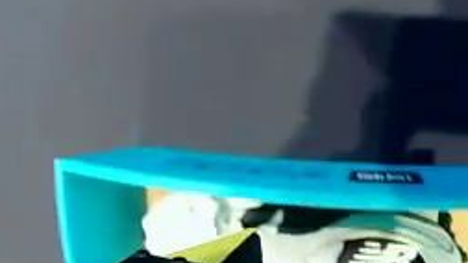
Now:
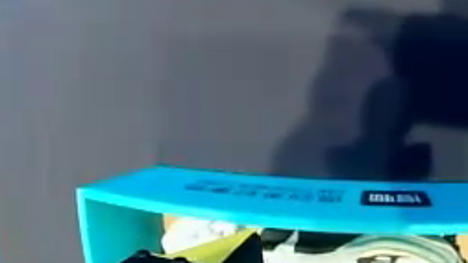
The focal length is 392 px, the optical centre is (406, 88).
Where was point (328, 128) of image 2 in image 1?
[317, 107]
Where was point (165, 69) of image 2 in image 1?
[153, 46]
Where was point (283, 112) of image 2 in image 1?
[271, 89]
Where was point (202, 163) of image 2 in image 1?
[187, 143]
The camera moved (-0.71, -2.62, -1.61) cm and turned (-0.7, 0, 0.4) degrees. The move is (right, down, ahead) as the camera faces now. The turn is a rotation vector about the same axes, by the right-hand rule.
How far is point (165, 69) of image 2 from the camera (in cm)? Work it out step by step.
In image 1: (153, 46)
Lens distortion: too large to triangulate
Estimated depth ≈ 37.0 cm
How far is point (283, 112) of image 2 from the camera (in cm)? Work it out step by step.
In image 1: (271, 89)
Lens distortion: too large to triangulate
Estimated depth ≈ 37.8 cm
